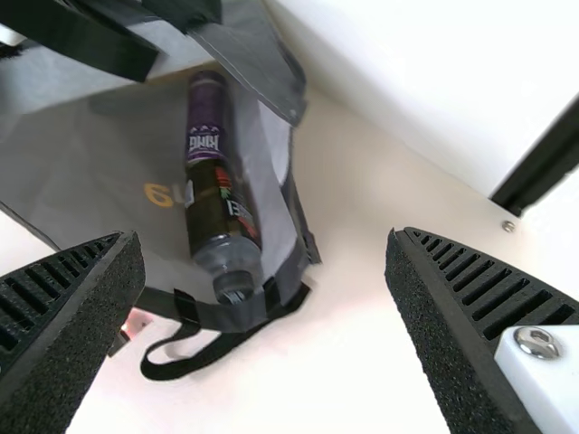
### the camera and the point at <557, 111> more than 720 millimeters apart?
No

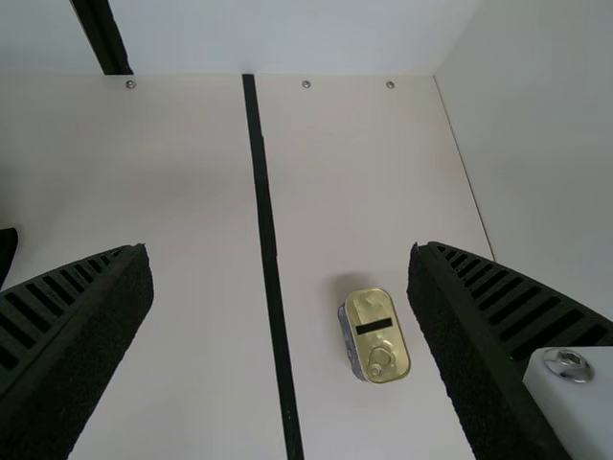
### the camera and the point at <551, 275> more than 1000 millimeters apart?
No

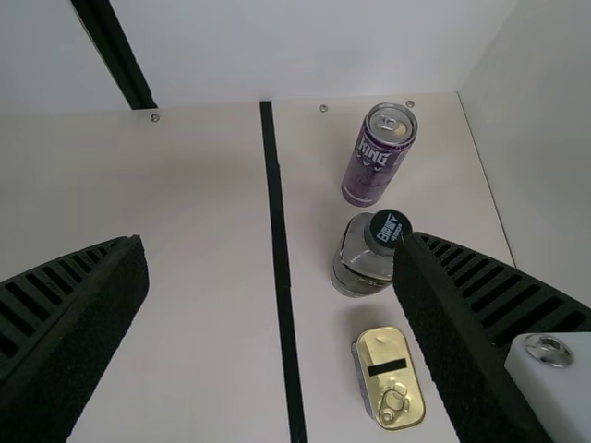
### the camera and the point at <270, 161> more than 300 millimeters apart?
Yes

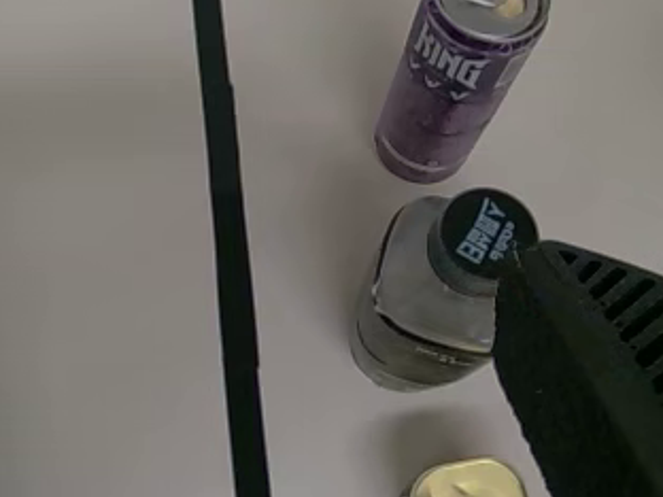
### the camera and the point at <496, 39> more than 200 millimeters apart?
Yes

